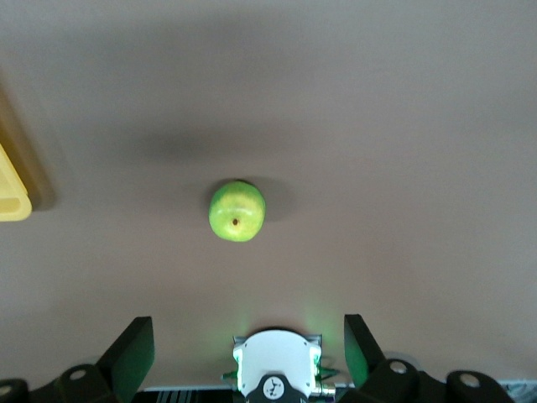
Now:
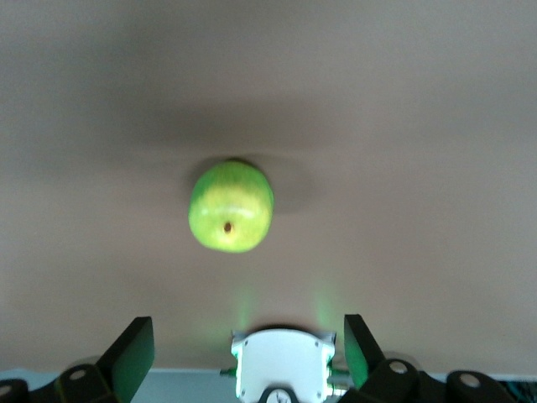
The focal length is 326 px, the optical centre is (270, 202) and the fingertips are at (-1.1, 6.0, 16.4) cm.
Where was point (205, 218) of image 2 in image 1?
[221, 215]
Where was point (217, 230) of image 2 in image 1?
[228, 223]
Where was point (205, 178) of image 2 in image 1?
[219, 190]
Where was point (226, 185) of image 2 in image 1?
[235, 193]
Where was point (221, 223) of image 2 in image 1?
[231, 218]
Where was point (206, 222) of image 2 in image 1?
[221, 217]
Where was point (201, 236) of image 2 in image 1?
[217, 228]
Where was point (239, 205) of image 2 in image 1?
[243, 206]
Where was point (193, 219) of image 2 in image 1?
[212, 216]
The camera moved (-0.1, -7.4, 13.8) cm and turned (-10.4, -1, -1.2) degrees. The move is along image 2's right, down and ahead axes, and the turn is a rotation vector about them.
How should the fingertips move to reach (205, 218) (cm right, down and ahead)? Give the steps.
Same point in image 1: (221, 215)
Lens distortion: small
Corrected for the turn = (221, 215) rotated by (10.4, 1, 1.2) degrees = (227, 155)
Shift in y = 155 − 218 = -63 px
Pixels from centre = 155 − 202 = -47 px
Depth = (focal length × move down − pixels from centre × move ahead) ÷ shift = (326 × (-7.4) − (-47) × 13.8) ÷ (-63) = (-2412.4 − (-648.6)) ÷ (-63) = -1763.8 ÷ (-63) = 28.0 cm
Right of the camera = (x − centre x) × depth ÷ focal length = (205 − 270) × 28.0 ÷ 326 = -5.6 cm
Down from the camera = (y − centre y) × depth ÷ focal length = (218 − 202) × 28.0 ÷ 326 = 1.4 cm
From the fingertips = (right, down, depth) − fingertips = (-5.6, 1.4, 28.0) − (-1.1, 6.0, 16.4) = (-4.5, -4.6, 11.6) cm
If I closed now, would that point be between the fingertips? no
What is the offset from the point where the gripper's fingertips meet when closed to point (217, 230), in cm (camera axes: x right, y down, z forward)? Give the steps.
Same point in image 1: (228, 223)
Lens distortion: small
Corrected for the turn = (228, 223) rotated by (10.4, 1, 1.2) degrees = (234, 163)
Shift in y = 163 − 230 = -67 px
Pixels from centre = 163 − 202 = -39 px
Depth = (focal length × move down − pixels from centre × move ahead) ÷ shift = (326 × (-7.4) − (-39) × 13.8) ÷ (-67) = (-2412.4 − (-538.2)) ÷ (-67) = -1874.2 ÷ (-67) = 28.0 cm
Right of the camera = (x − centre x) × depth ÷ focal length = (217 − 270) × 28.0 ÷ 326 = -4.6 cm
Down from the camera = (y − centre y) × depth ÷ focal length = (230 − 202) × 28.0 ÷ 326 = 2.4 cm
From the fingertips = (right, down, depth) − fingertips = (-4.6, 2.4, 28.0) − (-1.1, 6.0, 16.4) = (-3.5, -3.6, 11.6) cm
If I closed now, would that point be between the fingertips? no
